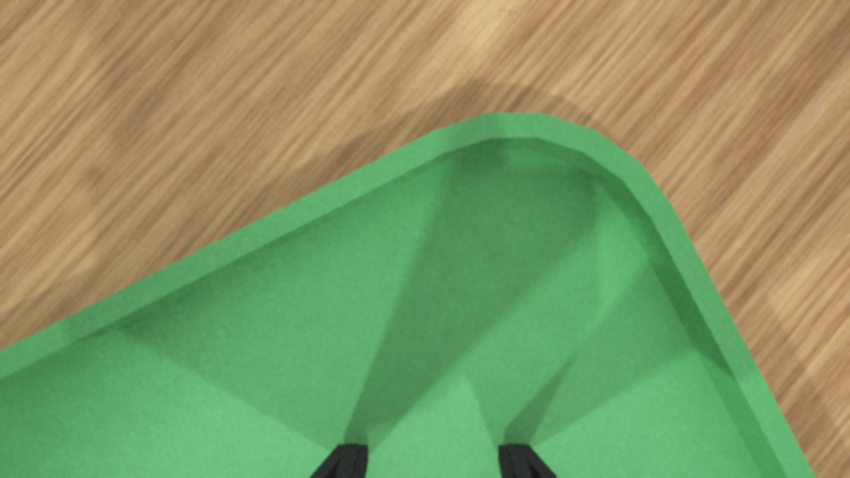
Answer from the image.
How far to the side of the end effector does pixel (x=768, y=32) lie? right: 7.9 cm
how far ahead along the gripper direction is pixel (x=652, y=302) 1.1 cm
distance left right from fingers to pixel (x=652, y=302)? right: 5.0 cm
